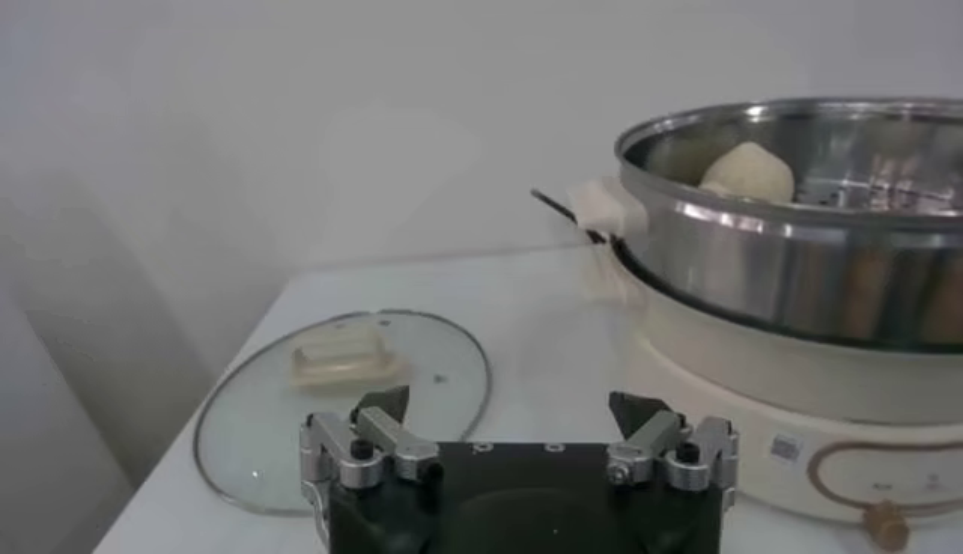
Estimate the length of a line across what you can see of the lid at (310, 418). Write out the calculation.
Physical size ≈ 28.5 cm
Endpoints: (200, 472), (475, 339)
Size in pixels = √((475 − 200)² + (472 − 339)²) = 305 px
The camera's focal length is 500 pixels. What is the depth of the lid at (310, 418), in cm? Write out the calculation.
Distance from the camera = focal length × physical size ÷ size in pixels = 500 × 28.5 ÷ 305 = 46.7 cm
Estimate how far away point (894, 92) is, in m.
0.632
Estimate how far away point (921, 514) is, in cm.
29.1
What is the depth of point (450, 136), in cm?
64.6
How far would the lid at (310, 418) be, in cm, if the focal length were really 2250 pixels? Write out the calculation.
Distance from the camera = focal length × physical size ÷ size in pixels = 2250 × 28.5 ÷ 305 = 210.2 cm
